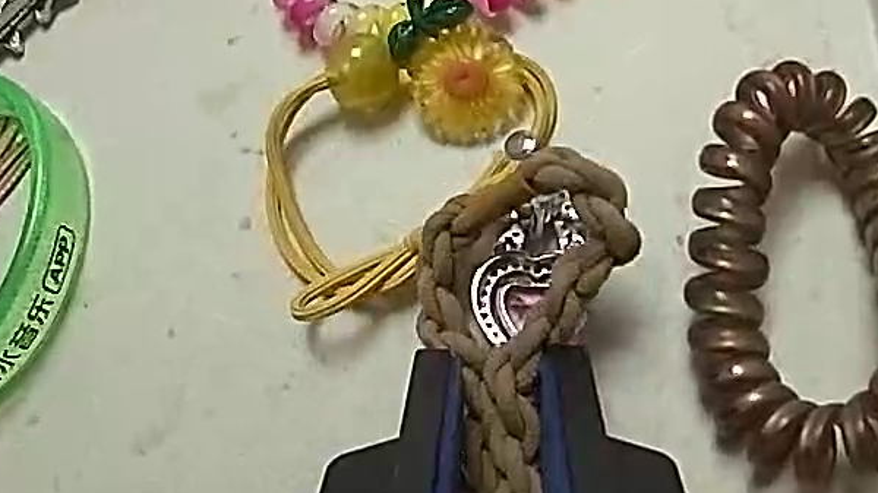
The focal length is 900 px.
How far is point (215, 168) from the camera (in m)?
0.164
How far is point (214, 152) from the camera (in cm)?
16.6
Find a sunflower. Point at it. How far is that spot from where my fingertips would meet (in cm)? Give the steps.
Where the fingertips would meet: pixel (500, 401), depth ≈ 12.9 cm
Sunflower: pixel (463, 75), depth ≈ 15.1 cm
Ahead = object depth - fingertip depth = 15.1 - 12.9 = 2.2 cm
Right of the fingertips ≈ -0.6 cm
Down from the fingertips ≈ -5.0 cm
Total distance = √(ahead² + right² + down²) = √(2.2² + (-0.6)² + (-5.0)²) = 5.5 cm
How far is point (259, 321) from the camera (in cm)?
14.7
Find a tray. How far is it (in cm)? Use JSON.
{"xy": [170, 432], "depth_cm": 14.1}
